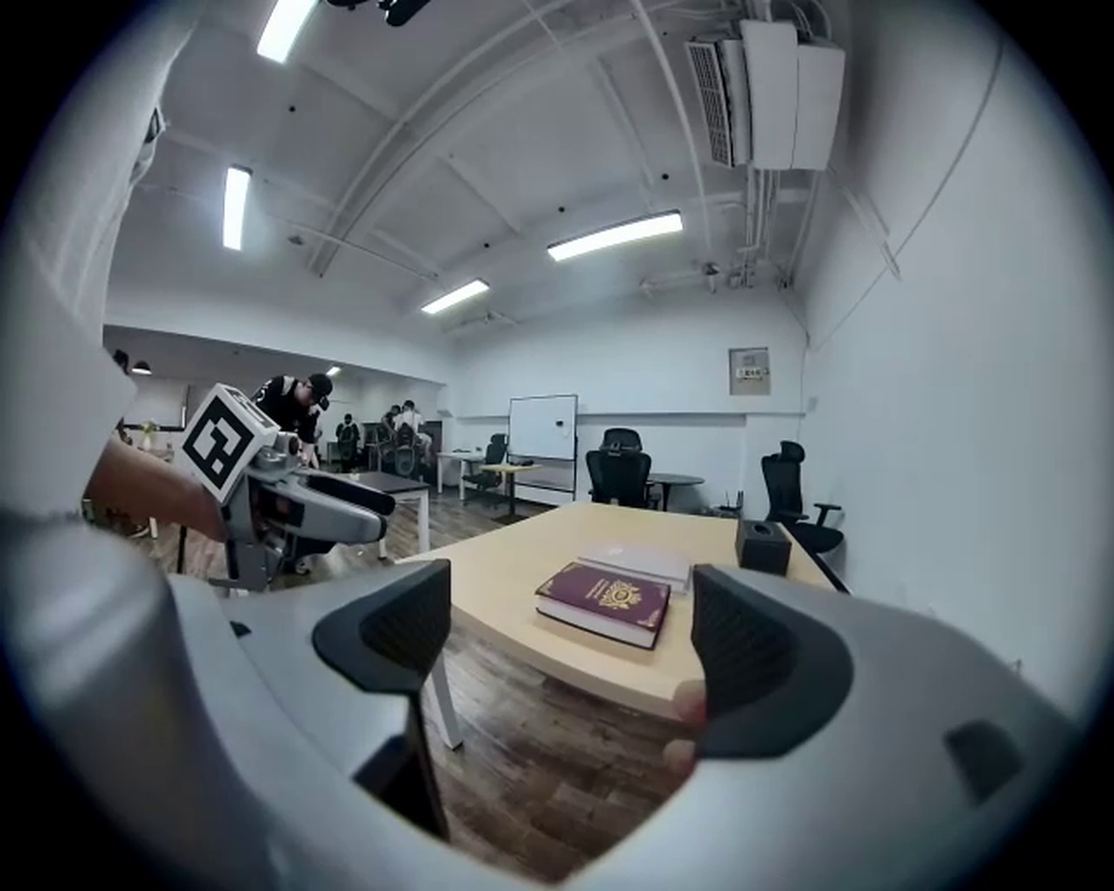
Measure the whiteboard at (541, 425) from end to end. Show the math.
Real span ≈ 86.4 cm
Opposite edges: (541, 455), (543, 396)
Span in the image = √((543 - 541)² + (455 - 396)²) = 59 px
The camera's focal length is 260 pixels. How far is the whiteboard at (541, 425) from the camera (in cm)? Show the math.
Depth = focal length · real span / span in the image = 260 · 86.4 / 59 = 380.7 cm
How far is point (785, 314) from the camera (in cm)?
235.2
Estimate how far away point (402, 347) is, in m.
4.068
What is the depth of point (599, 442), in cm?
362.1
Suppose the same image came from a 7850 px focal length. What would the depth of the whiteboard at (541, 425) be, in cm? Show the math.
Depth = focal length · real span / span in the image = 7850 · 86.4 / 59 = 11495.6 cm
